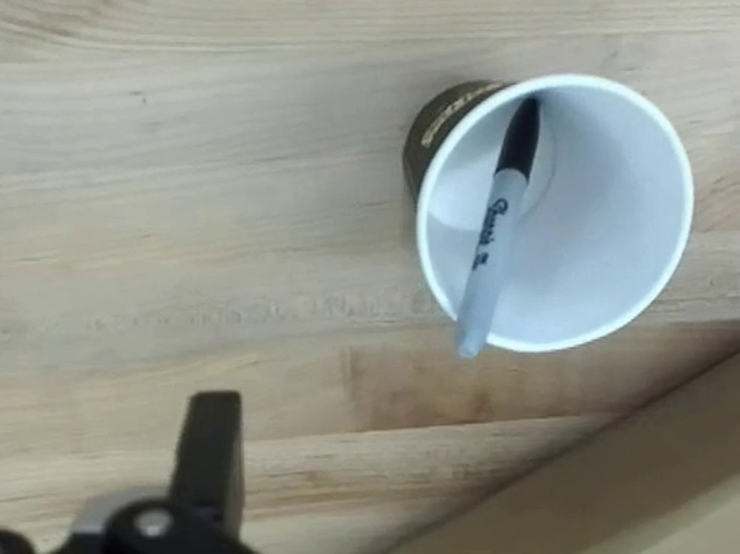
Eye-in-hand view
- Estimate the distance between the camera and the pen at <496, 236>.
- 33.1 cm.
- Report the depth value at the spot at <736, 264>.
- 44.4 cm.
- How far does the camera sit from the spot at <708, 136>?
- 42.4 cm.
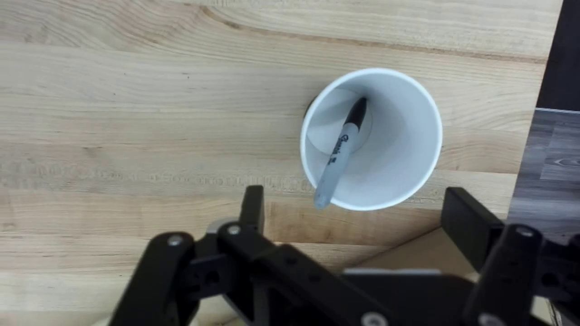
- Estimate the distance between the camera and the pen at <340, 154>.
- 21.9 cm.
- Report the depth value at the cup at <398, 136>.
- 25.2 cm.
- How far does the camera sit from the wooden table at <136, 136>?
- 29.4 cm.
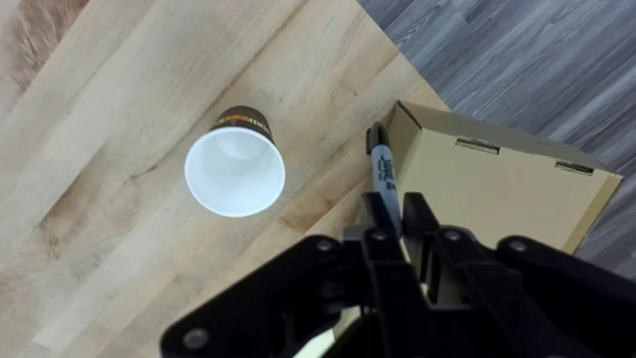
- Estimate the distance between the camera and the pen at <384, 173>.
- 18.9 cm.
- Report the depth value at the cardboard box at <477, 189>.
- 41.7 cm.
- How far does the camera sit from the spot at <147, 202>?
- 47.7 cm.
